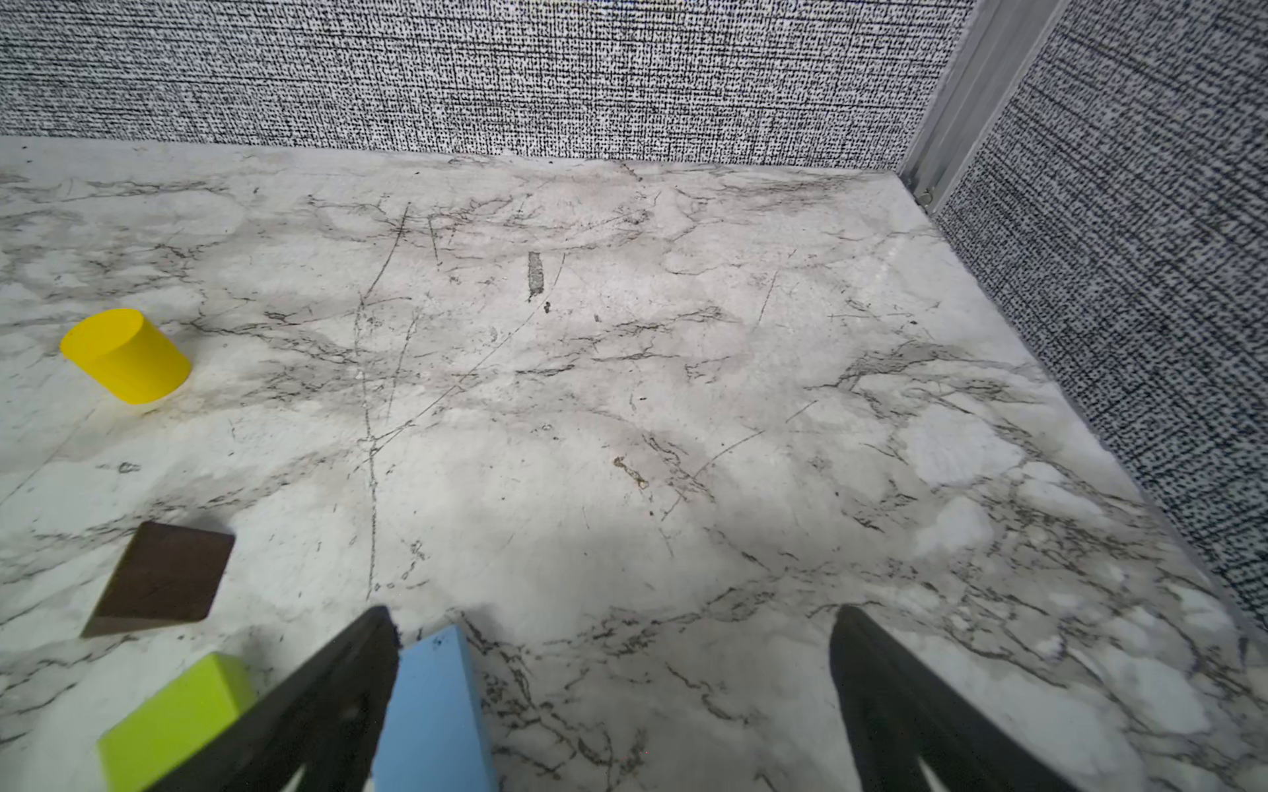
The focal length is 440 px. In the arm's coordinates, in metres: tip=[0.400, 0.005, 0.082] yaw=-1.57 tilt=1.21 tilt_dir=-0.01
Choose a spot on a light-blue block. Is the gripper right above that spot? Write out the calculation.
Light-blue block: at (432, 713)
Where the gripper would land: (604, 697)
Offset right in the picture ≈ -0.051 m
Offset up in the picture ≈ -0.006 m
Picture right, in the arm's axes = (cos(yaw), sin(yaw)) = (cos(-1.57), sin(-1.57)) = (0.001, -1.000)
Picture up, in the arm's axes = (-sin(yaw), cos(yaw)) = (1.000, 0.001)
Move = offset right × picture right + offset up × picture up = -0.051 × (0.001, -1.000) + (-0.006) × (1.000, 0.001) = (-0.006, 0.051) m
Goal = tip + move = (0.400, 0.005) + (-0.006, 0.051) = (0.394, 0.056) m
Distance to move = √((-0.006)² + 0.051²) = 0.051 m
Lined up (within 0.02 m)? 0.051 ≥ 0.02, so no
